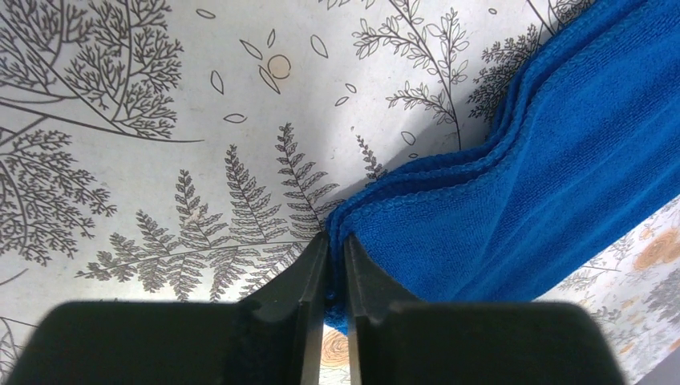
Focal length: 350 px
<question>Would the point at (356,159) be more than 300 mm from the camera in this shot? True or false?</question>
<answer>False.</answer>
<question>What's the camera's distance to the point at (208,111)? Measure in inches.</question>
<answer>4 in.</answer>
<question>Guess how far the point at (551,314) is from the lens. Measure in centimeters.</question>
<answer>3 cm.</answer>
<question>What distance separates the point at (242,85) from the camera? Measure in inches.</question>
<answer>4 in.</answer>
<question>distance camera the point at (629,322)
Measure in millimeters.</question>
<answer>380 mm.</answer>
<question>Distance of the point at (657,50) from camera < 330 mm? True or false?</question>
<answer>True.</answer>
